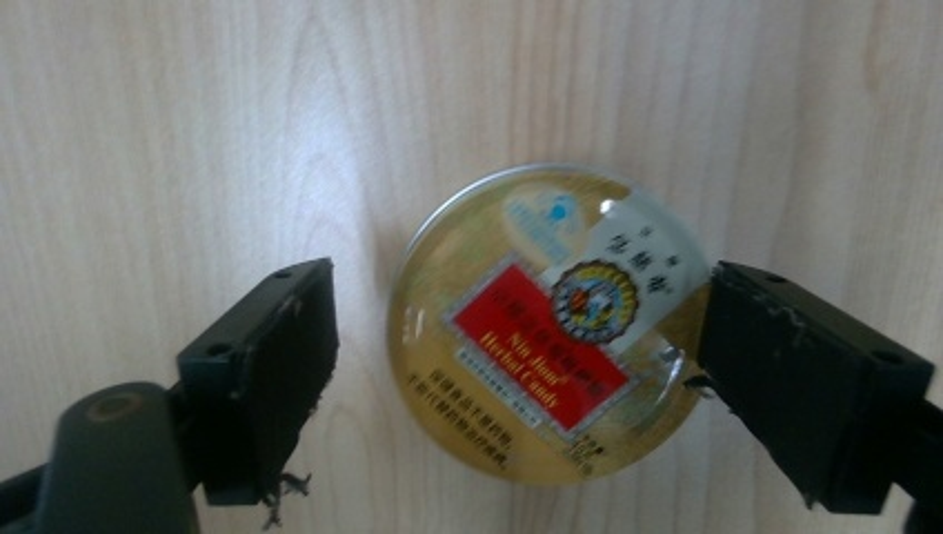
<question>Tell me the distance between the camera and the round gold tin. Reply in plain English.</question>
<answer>The depth at the round gold tin is 10.2cm.</answer>
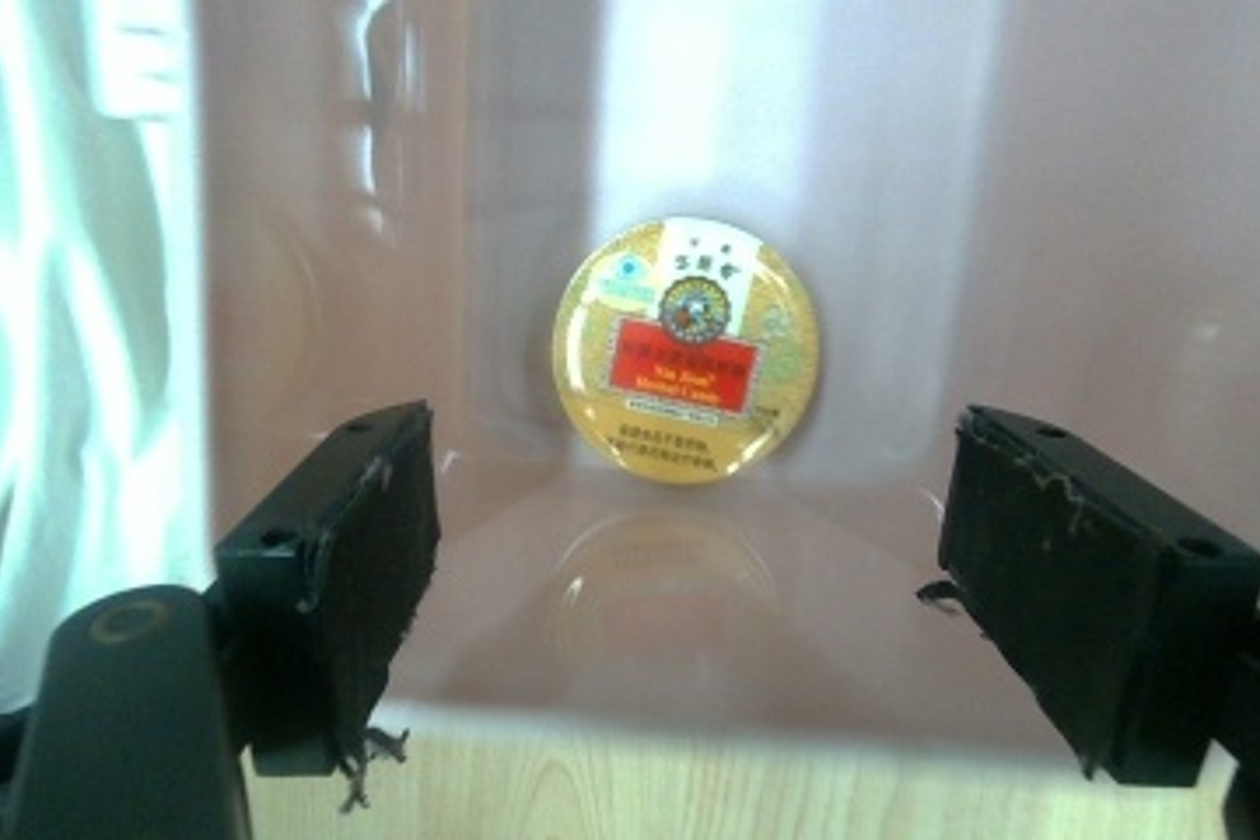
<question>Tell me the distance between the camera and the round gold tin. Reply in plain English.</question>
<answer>The depth at the round gold tin is 20.3cm.</answer>
